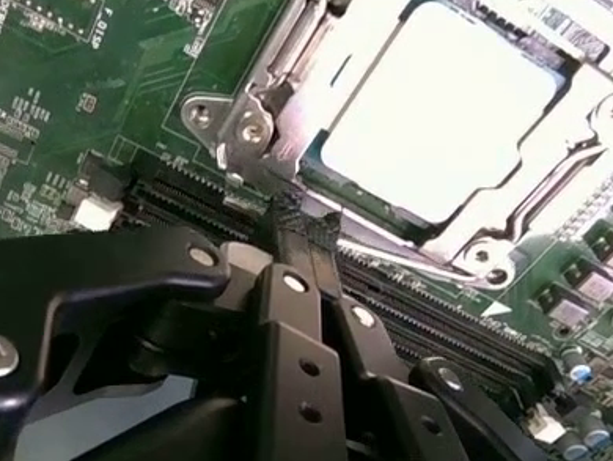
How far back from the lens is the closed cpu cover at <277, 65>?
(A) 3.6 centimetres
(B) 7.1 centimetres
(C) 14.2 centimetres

C

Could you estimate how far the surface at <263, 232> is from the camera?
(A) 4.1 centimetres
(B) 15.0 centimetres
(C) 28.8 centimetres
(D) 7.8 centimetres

B

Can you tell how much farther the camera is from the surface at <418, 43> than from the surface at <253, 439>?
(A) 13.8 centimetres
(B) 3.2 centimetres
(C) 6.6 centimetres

C

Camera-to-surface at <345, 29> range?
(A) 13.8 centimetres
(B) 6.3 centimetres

A

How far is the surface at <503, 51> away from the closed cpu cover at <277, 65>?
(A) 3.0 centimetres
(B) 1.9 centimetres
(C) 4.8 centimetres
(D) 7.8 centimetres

C

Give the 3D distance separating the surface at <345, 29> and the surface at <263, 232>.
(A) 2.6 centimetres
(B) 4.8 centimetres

B

